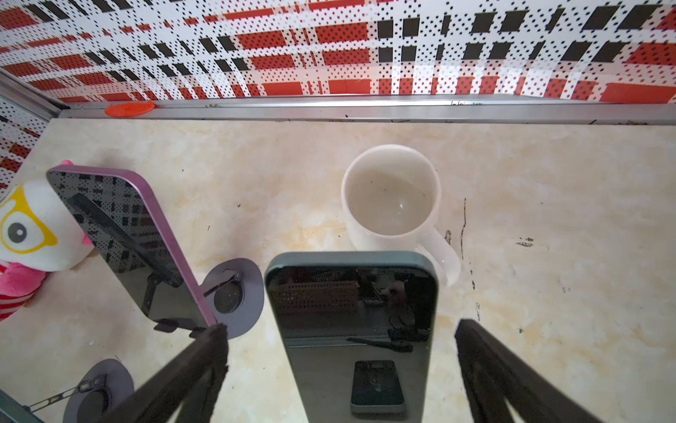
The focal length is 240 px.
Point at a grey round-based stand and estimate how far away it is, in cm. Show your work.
Pixel: (233, 288)
Opposite edges: (222, 263), (253, 325)
Size in pixels = sqrt((253 - 222)^2 + (325 - 263)^2) = 69 px
Physical size ≈ 8.1 cm
Distance from the camera = focal length * physical size / size in pixels = 240 * 8.1 / 69 = 28.2 cm
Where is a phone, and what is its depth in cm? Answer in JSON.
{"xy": [353, 304], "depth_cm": 9.6}
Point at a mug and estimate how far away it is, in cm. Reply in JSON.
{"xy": [390, 169], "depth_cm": 22.6}
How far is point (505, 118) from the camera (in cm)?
30.6
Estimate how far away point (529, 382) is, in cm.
6.7
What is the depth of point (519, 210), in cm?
25.3
